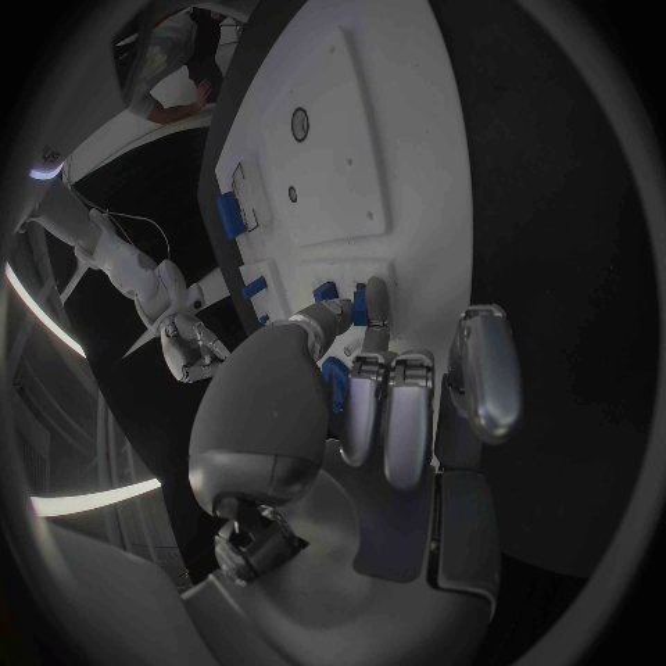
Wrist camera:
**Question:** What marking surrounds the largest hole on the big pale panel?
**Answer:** A dark ring outline

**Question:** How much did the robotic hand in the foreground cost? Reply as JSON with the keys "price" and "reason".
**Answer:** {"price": null, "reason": "The photo doesn't show what the hand cost."}

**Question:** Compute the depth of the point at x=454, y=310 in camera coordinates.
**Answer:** 10.1 centimetres

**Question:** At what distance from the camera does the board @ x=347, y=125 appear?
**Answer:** 8.7 centimetres

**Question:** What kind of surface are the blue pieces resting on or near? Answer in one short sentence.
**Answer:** They are on a white tabletop with pale boards on it.

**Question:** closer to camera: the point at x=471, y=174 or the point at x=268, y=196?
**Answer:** The point at x=471, y=174

